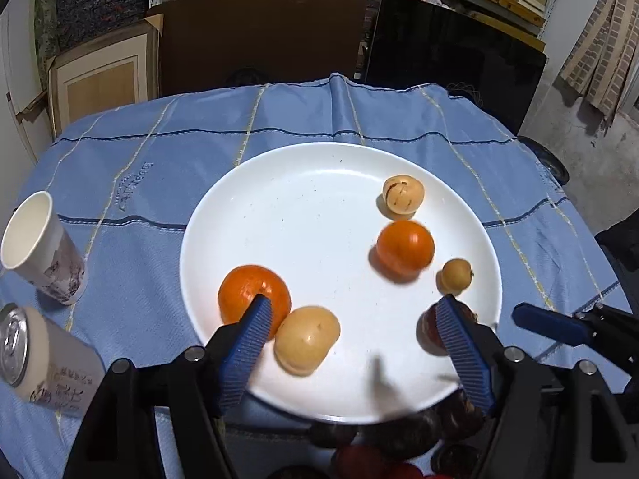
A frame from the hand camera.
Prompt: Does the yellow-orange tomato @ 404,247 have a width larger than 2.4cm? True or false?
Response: true

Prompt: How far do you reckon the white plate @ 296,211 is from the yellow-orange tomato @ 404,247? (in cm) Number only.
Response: 10.7

